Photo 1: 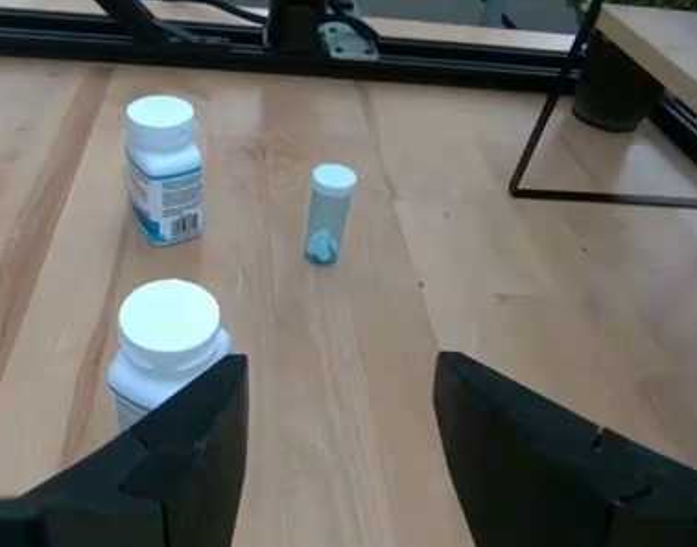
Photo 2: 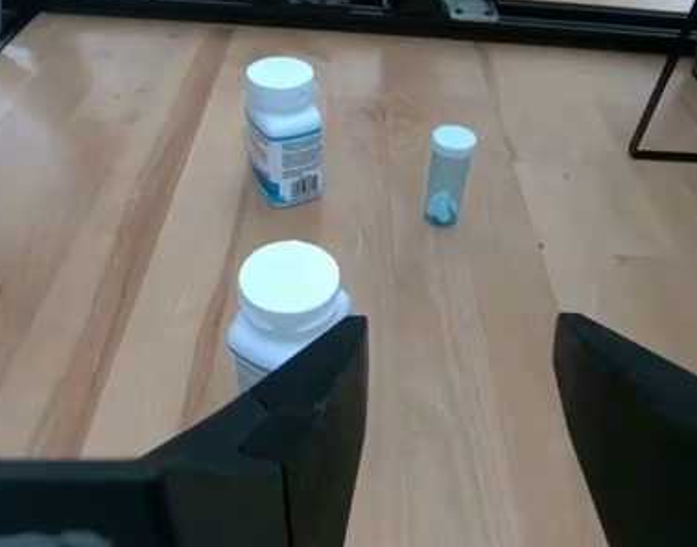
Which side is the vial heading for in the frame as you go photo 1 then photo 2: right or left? right
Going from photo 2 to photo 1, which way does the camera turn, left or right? right
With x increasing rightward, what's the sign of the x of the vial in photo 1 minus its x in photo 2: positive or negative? negative
